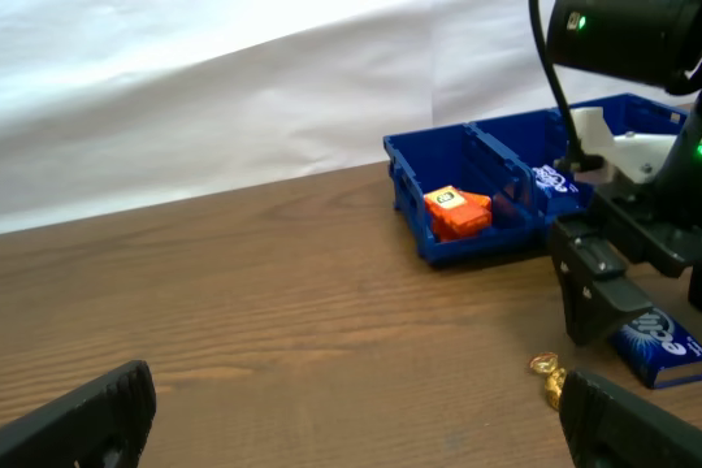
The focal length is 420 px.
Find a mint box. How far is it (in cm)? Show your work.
Position in the image: (659, 347)
Opposite edges: (638, 379), (684, 330)
Size in the image = sqrt((684 - 638)^2 + (379 - 330)^2) = 67 px
True size ≈ 4.4 cm
Distance from the camera = focal length * true size / size in the image = 420 * 4.4 / 67 = 27.6 cm
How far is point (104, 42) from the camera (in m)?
0.508
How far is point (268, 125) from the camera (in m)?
0.582
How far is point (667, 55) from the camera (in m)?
0.181
